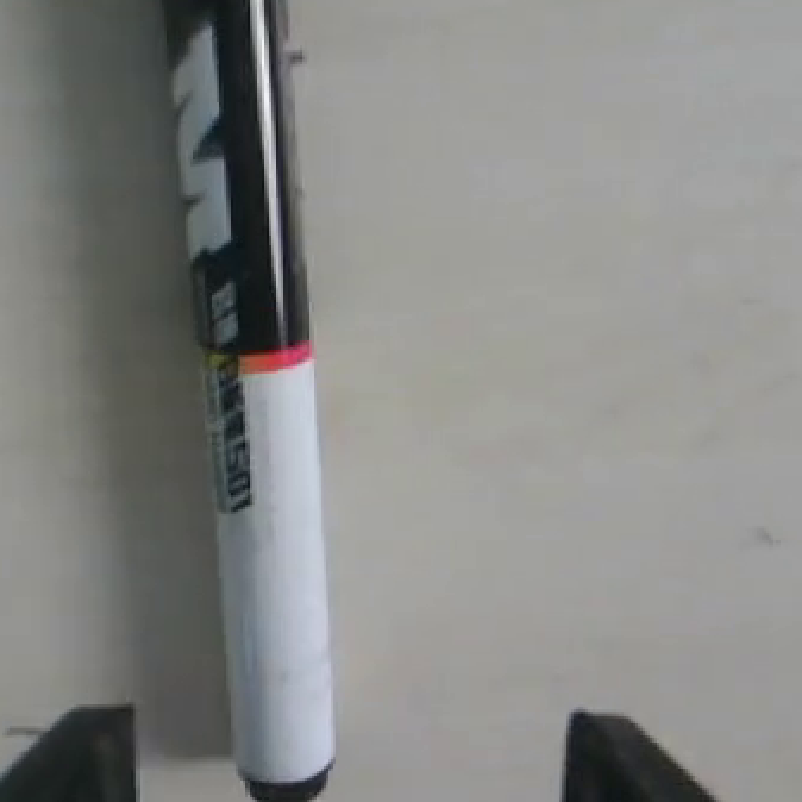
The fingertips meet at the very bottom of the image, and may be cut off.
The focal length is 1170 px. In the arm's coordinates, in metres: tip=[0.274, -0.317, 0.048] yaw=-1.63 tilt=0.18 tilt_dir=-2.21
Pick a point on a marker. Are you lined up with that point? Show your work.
Marker: pixel (274, 586)
Where the gripper would land: (315, 580)
Gap right in the image ≈ -0.006 m
Gap up in the image ≈ 0.000 m
Image right, in the arm's axes = (cos(yaw), sin(yaw)) = (cos(-1.63), sin(-1.63)) = (-0.059, -0.998)
Image up, in the arm's axes = (-sin(yaw), cos(yaw)) = (0.998, -0.059)
Move = gap right × image right + gap up × image up = -0.006 × (-0.059, -0.998) + 0.000 × (0.998, -0.059) = (0.000, 0.006) m
Target = tip + move = (0.274, -0.317) + (0.000, 0.006) = (0.274, -0.311) m
Distance to move = √(0.000² + 0.006²) = 0.006 m
Lined up (within 0.02 m)? 0.006 < 0.02, so yes
